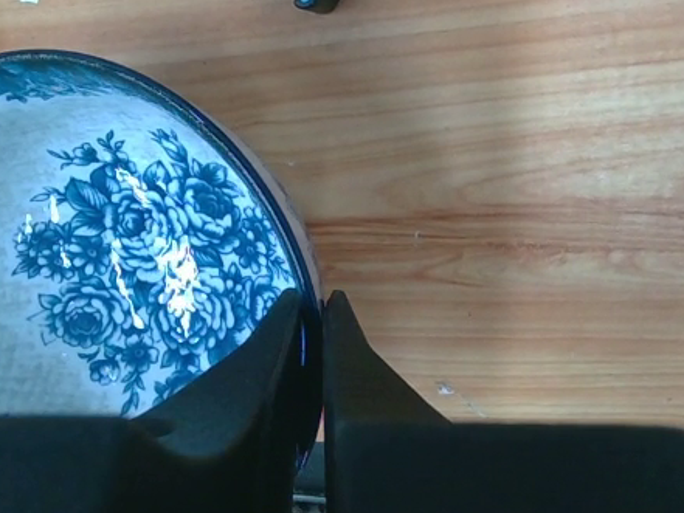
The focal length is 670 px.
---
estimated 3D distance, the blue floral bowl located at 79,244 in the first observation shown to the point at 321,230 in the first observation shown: 67mm
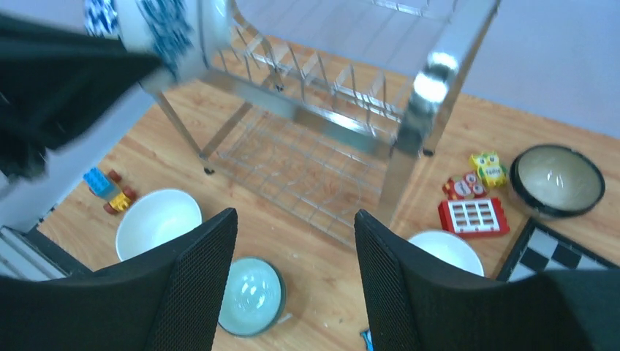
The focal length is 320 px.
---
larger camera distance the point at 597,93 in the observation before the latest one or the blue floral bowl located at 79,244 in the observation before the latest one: The blue floral bowl located at 79,244 in the observation before the latest one
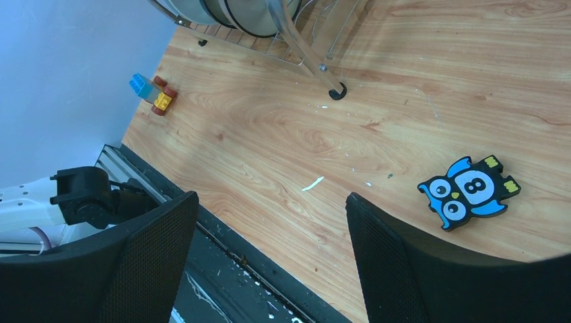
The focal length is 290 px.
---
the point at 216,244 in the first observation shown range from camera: 175mm
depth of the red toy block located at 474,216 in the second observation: 532mm
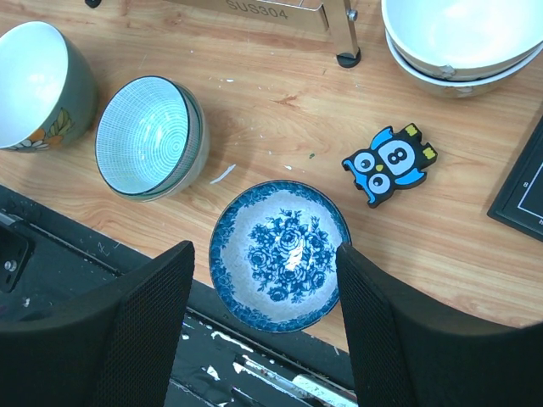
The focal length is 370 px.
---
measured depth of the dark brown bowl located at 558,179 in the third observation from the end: 522mm
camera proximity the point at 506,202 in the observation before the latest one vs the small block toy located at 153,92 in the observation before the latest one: The point at 506,202 in the observation before the latest one
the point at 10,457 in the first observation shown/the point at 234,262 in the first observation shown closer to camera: The point at 10,457 in the first observation shown
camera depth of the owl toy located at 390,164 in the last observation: 306mm
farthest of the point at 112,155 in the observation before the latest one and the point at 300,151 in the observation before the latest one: The point at 112,155 in the observation before the latest one
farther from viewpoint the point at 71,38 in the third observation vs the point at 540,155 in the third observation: The point at 71,38 in the third observation
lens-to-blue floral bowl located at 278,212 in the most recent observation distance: 329mm
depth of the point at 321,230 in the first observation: 186mm
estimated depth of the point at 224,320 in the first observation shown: 181mm
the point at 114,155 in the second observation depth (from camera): 734mm
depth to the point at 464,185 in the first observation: 173mm
